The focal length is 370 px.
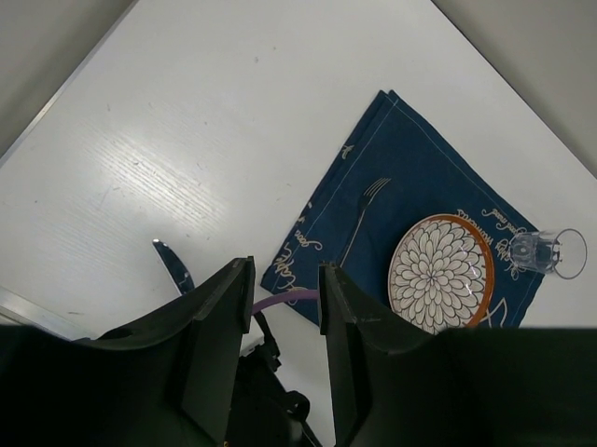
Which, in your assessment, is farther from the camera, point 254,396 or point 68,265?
point 68,265

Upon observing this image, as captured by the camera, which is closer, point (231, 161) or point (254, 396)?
point (254, 396)

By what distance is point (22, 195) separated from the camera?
0.416 meters

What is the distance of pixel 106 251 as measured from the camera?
446mm

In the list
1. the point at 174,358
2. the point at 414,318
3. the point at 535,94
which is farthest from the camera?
the point at 535,94

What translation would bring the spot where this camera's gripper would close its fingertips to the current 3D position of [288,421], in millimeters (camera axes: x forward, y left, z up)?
(126, 1, -131)

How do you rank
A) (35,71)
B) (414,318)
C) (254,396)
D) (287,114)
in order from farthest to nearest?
(414,318), (287,114), (35,71), (254,396)

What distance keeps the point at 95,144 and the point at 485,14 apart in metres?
0.610

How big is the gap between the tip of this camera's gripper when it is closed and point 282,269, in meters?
0.367

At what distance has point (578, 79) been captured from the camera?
58.1cm

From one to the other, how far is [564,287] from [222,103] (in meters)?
0.723

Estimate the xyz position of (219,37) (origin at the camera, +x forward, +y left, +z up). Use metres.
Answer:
(0.485, 0.105, 0.253)

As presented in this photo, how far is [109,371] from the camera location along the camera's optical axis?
48mm

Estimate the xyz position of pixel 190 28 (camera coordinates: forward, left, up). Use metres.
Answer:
(0.473, 0.140, 0.259)

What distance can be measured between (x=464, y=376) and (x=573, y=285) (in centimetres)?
87.8

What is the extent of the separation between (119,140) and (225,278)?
15.82 inches

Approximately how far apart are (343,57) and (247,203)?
265 mm

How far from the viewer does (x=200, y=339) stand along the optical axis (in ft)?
0.273

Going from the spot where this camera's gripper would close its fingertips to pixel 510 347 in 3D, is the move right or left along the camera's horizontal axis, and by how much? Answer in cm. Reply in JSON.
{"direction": "right", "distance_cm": 2.5}

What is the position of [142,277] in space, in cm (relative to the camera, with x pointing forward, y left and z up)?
(46.0, 19.7, -6.3)

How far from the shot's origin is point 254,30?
0.500 meters

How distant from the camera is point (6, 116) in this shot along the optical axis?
1.316 feet

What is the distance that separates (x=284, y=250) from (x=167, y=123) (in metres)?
0.227

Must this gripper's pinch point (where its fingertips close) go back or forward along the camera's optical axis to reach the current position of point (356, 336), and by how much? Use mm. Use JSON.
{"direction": "back", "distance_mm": 75}

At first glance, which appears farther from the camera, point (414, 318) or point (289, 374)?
point (414, 318)

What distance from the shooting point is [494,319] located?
652 mm

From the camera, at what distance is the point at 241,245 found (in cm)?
50.0
